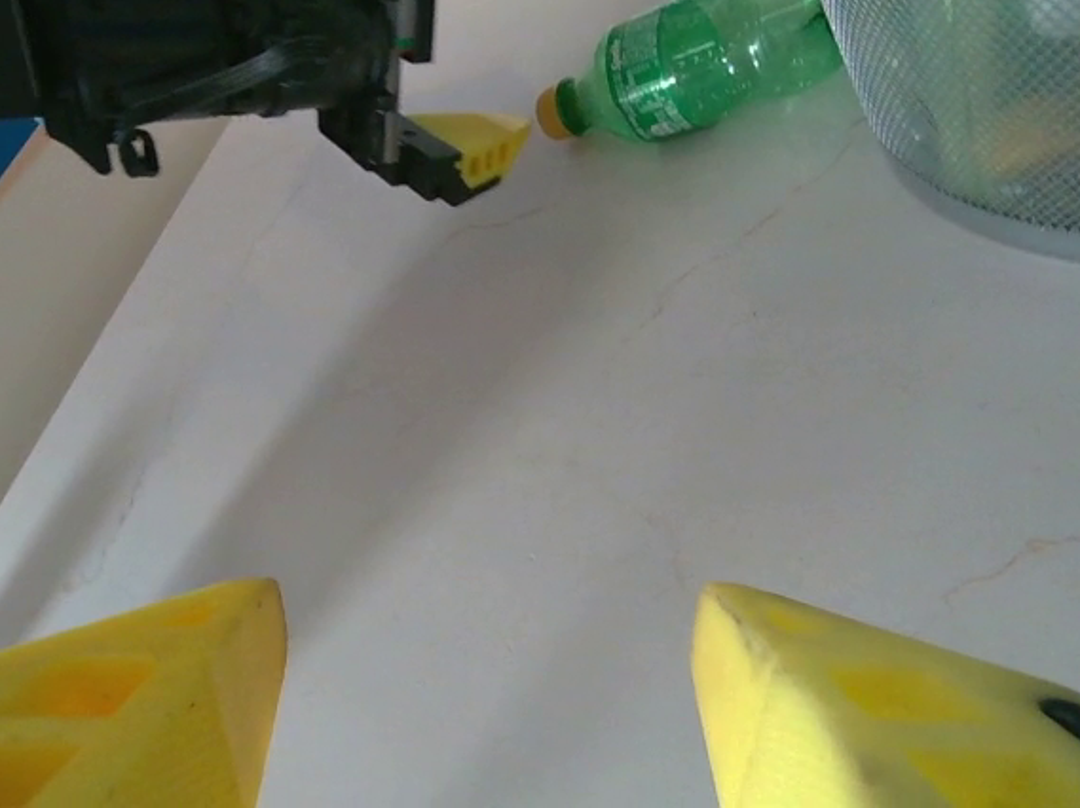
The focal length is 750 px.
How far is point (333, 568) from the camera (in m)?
0.365
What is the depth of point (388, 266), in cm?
47.4
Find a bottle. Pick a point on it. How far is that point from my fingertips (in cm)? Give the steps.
Where the fingertips would meet: pixel (489, 619), depth ~ 9.4 cm
Bottle: pixel (710, 59), depth ~ 32.5 cm
Forward = object depth - fingertip depth = 32.5 - 9.4 = 23.1 cm
Right of the fingertips ~ 10.1 cm
Down from the fingertips ~ -16.2 cm
Straight-line distance = sqrt(forward**2 + right**2 + down**2) = sqrt(23.1**2 + 10.1**2 + (-16.2)**2) = 30.0 cm
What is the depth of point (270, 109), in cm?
27.8
